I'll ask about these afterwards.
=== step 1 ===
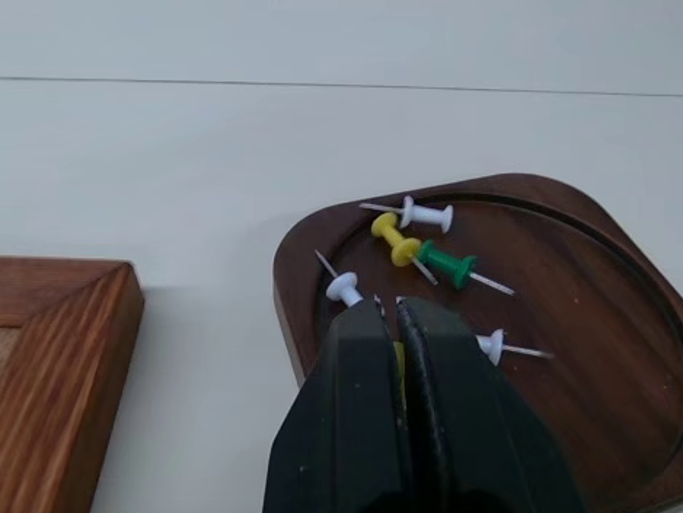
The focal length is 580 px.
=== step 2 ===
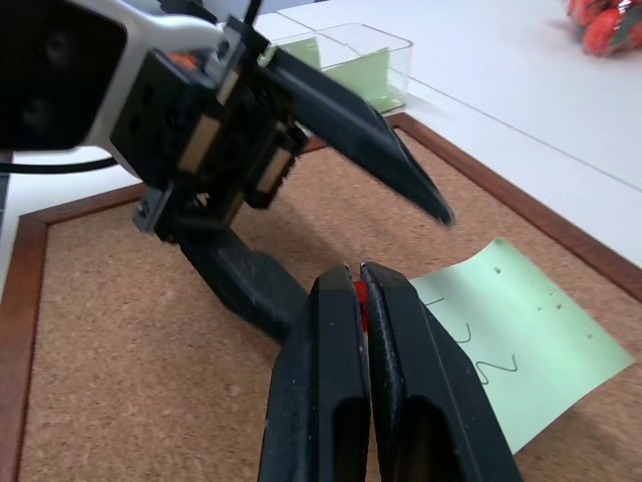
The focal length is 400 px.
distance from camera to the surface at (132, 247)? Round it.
24 centimetres
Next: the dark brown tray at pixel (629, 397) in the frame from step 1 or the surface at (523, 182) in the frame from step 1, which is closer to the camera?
The dark brown tray at pixel (629, 397) in the frame from step 1
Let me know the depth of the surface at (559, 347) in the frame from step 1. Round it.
15 centimetres
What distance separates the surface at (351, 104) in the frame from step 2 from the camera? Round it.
13 centimetres
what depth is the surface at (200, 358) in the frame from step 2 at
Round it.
17 centimetres
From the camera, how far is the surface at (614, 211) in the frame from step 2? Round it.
24 centimetres
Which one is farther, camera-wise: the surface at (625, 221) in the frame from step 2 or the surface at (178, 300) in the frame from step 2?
The surface at (625, 221) in the frame from step 2
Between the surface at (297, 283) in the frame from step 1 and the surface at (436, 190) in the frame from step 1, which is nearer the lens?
The surface at (297, 283) in the frame from step 1
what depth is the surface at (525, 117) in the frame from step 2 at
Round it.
33 centimetres
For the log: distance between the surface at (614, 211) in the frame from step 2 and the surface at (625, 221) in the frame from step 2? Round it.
1 centimetre
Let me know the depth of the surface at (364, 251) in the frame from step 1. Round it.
17 centimetres
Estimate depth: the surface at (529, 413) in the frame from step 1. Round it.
7 centimetres
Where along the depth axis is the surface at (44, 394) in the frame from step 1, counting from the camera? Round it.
12 centimetres
